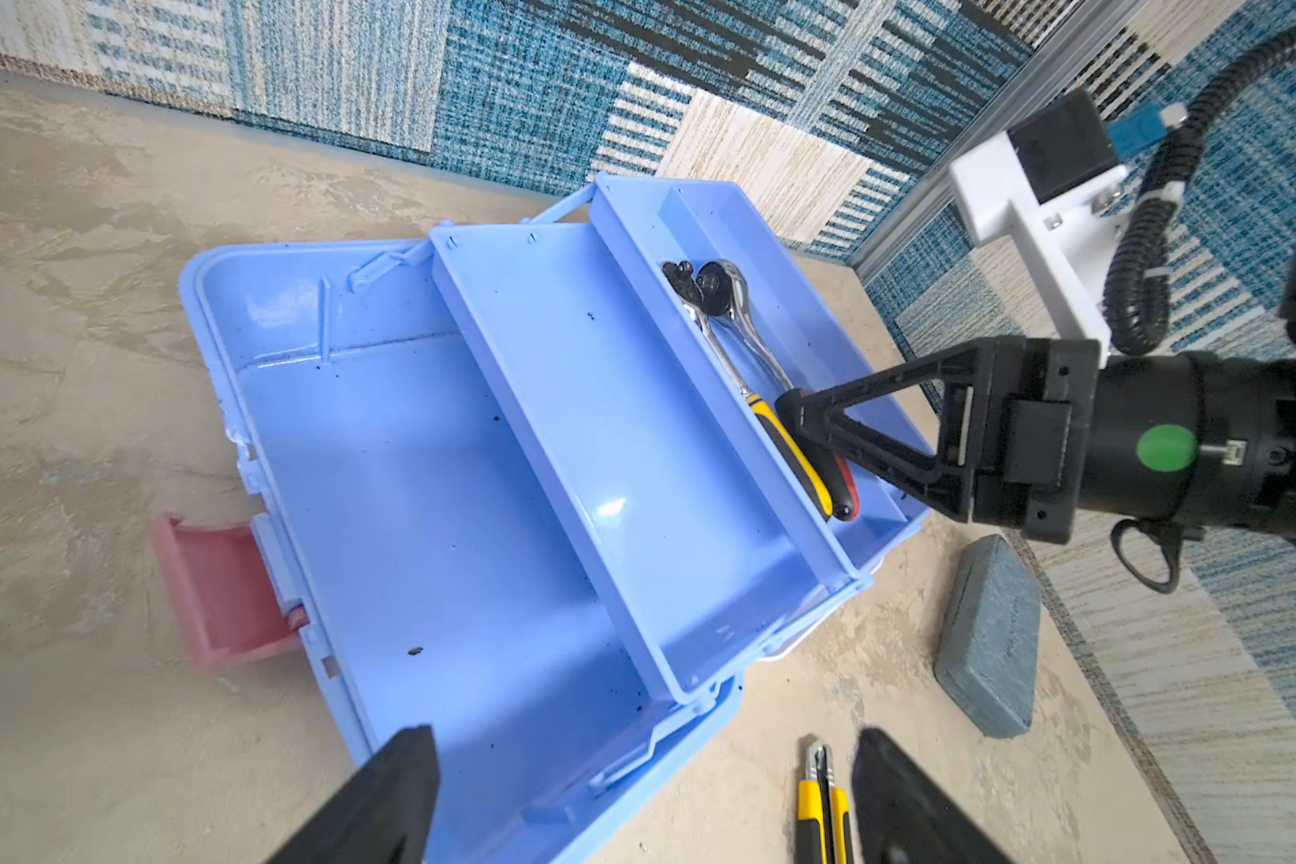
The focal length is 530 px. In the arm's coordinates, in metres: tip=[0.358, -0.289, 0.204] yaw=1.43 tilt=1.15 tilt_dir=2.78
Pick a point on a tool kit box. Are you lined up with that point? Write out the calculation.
Tool kit box: pixel (515, 497)
Going straight down, the gripper lands at: (442, 830)
Gap right in the image ≈ 0.009 m
Gap up in the image ≈ 0.154 m
Image right, in the arm's axes = (cos(yaw), sin(yaw)) = (cos(1.43), sin(1.43)) = (0.140, 0.990)
Image up, in the arm's axes = (-sin(yaw), cos(yaw)) = (-0.990, 0.140)
Move = gap right × image right + gap up × image up = 0.009 × (0.140, 0.990) + 0.154 × (-0.990, 0.140) = (-0.151, 0.030) m
Goal = tip + move = (0.358, -0.289) + (-0.151, 0.030) = (0.207, -0.259) m
Length of the move = √((-0.151)² + 0.030²) = 0.154 m
Lined up (within 0.02 m)? 0.154 ≥ 0.02, so no
